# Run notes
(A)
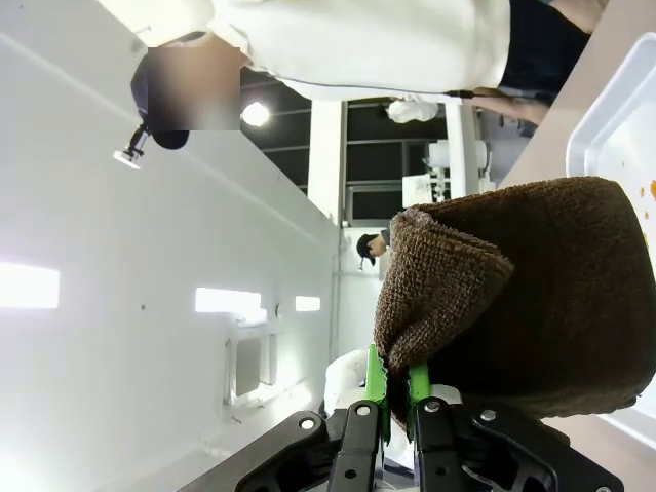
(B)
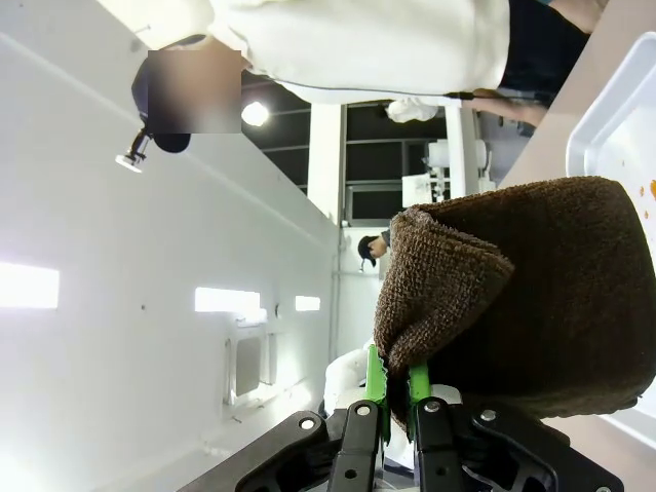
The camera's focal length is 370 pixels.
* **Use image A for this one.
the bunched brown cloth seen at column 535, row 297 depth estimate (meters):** 0.127
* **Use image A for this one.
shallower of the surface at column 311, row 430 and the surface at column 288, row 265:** surface at column 311, row 430
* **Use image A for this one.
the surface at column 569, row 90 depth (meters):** 0.446
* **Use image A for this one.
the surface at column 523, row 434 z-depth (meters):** 0.081
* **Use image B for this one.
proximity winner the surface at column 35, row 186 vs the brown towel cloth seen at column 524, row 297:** brown towel cloth seen at column 524, row 297
